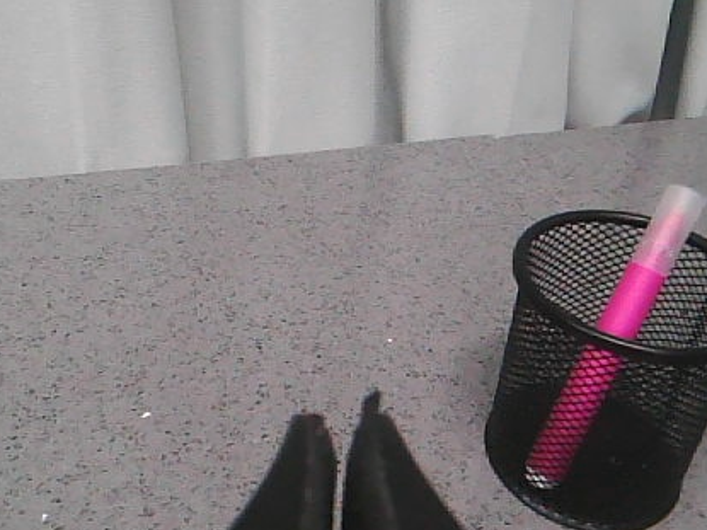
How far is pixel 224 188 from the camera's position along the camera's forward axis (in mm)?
528

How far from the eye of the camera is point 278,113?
1.815 ft

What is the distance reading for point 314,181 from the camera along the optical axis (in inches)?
21.44

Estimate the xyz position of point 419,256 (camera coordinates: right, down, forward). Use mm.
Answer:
(38, -5, 484)

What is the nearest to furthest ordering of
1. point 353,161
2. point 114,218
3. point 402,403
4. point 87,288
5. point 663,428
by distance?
point 663,428 → point 402,403 → point 87,288 → point 114,218 → point 353,161

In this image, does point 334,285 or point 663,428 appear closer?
point 663,428

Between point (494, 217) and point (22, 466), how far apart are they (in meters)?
0.307

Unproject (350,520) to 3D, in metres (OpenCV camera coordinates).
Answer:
(0.000, 0.029, 0.098)

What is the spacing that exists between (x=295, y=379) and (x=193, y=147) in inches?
9.00

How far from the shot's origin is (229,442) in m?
0.358

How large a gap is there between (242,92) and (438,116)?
144mm

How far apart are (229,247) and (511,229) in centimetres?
17.3

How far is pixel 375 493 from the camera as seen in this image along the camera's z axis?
3.54 inches

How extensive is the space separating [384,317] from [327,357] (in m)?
0.044

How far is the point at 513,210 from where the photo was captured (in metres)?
0.531

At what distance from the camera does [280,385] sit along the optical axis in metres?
0.388

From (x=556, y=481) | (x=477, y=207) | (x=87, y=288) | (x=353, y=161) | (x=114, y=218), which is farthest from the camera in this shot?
(x=353, y=161)

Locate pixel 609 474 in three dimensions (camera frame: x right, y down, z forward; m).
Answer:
(0.095, 0.078, 0.318)

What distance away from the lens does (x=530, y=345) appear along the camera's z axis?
0.316m

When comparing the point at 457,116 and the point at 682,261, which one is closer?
the point at 682,261

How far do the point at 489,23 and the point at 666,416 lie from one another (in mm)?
341

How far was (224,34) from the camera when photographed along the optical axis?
52.5cm

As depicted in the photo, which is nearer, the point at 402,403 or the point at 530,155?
the point at 402,403
